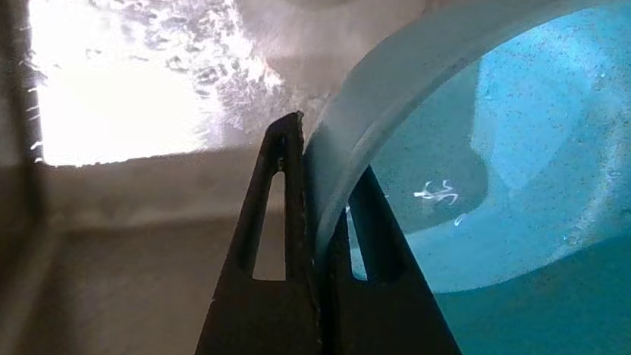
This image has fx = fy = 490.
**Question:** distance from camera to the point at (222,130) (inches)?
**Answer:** 14

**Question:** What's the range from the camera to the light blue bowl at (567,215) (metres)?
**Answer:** 0.17

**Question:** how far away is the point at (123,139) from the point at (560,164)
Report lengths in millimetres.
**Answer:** 277

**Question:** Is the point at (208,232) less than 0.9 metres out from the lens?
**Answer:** yes

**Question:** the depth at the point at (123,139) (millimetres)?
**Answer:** 338

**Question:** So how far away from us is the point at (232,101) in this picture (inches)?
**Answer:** 14

